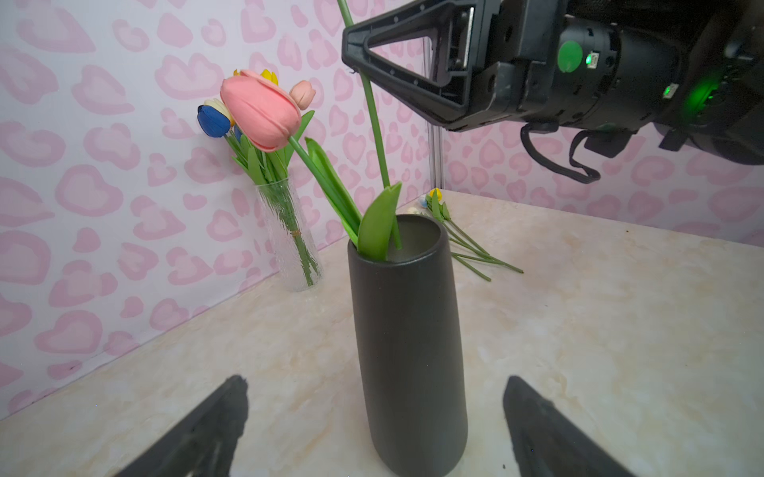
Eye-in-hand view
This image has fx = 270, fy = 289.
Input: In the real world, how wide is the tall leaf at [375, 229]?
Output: 1.7 cm
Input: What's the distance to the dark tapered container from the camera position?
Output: 16.0 cm
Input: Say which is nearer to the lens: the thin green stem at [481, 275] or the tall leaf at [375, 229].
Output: The tall leaf
